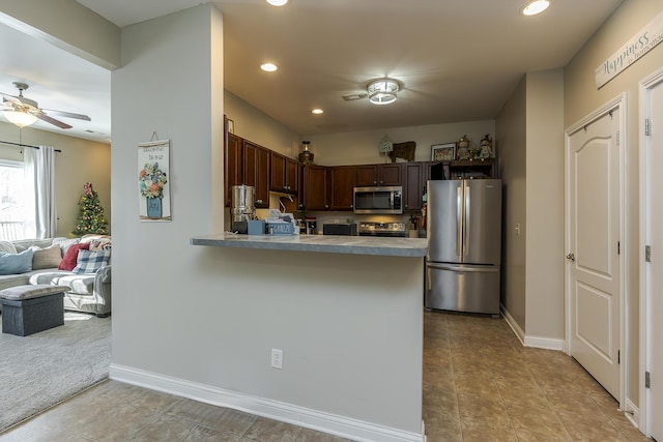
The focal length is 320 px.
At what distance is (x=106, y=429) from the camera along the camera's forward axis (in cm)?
185

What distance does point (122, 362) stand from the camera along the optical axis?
2406mm

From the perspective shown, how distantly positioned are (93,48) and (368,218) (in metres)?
4.05

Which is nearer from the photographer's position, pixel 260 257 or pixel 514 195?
pixel 260 257

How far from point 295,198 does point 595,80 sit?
3707 millimetres

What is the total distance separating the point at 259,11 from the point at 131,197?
64.5 inches

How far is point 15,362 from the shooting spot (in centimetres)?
271

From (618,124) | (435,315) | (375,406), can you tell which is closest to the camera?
(375,406)

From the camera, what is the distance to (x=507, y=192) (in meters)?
3.86

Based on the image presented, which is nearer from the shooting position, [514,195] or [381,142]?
[514,195]

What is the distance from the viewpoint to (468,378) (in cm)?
249

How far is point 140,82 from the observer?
2.33 m

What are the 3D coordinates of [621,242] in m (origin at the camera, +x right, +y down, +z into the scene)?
(1.94, 0.15, 2.12)

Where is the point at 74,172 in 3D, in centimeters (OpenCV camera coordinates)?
(-497, -94, 609)

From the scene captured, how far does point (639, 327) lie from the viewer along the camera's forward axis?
193 centimetres

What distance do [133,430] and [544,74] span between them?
435cm

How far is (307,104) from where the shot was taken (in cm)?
400

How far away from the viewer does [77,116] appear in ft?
12.3

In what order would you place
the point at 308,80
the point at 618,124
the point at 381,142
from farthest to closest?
the point at 381,142 > the point at 308,80 > the point at 618,124

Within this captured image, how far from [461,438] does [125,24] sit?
3590 millimetres

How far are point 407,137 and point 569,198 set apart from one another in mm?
2697

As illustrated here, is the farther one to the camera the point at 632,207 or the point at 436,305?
the point at 436,305

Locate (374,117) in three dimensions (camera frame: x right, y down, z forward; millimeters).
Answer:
(622, -1498, 4562)
